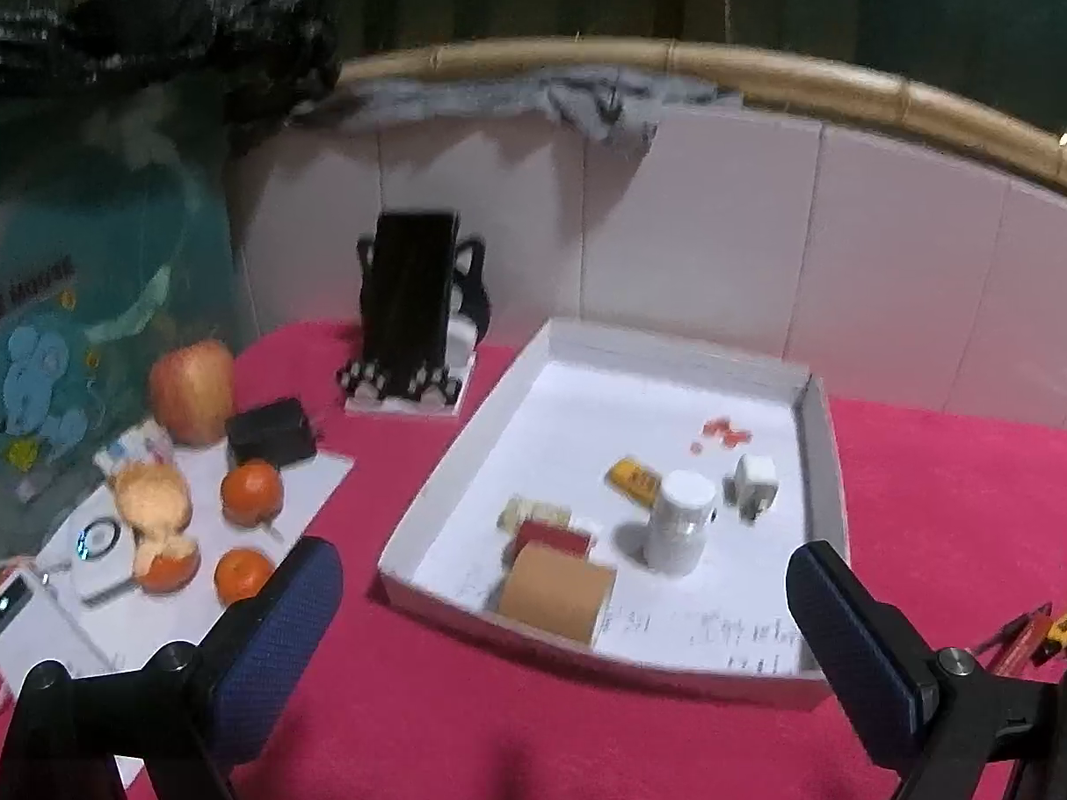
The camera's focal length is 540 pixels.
> If a person carried the cat stand @ 407,302 to the white bottle, would they be moving it farther from the camera or closer to the camera?
a) closer b) farther
a
> To sit in the horizontal centre of the image, should the white charger plug move right or left?
a) right b) left
b
> Is the white shallow tray @ 588,404 to the left or right of the cat stand @ 407,302 in the image?
a) right b) left
a
> Seen from the wrist camera, is moving the white shallow tray @ 588,404 toward the apple a move to the right or to the left?
a) left b) right
a
> For a robot that picked up the white charger plug, which way would it carry it to reach the black adapter, left or right in the frame?
a) right b) left
b
